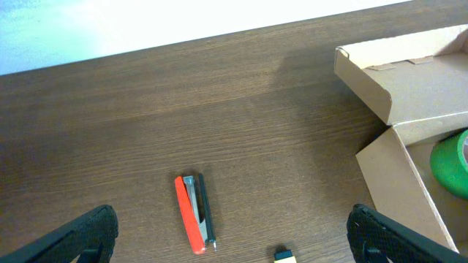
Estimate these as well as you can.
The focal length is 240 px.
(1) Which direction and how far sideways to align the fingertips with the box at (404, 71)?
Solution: 24.5 centimeters to the right
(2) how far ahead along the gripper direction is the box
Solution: around 27.3 centimeters
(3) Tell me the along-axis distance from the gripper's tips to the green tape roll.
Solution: around 19.1 centimeters
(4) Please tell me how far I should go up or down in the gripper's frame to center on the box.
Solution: 0.1 centimeters up
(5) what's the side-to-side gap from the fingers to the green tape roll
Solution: 27.9 centimeters to the right
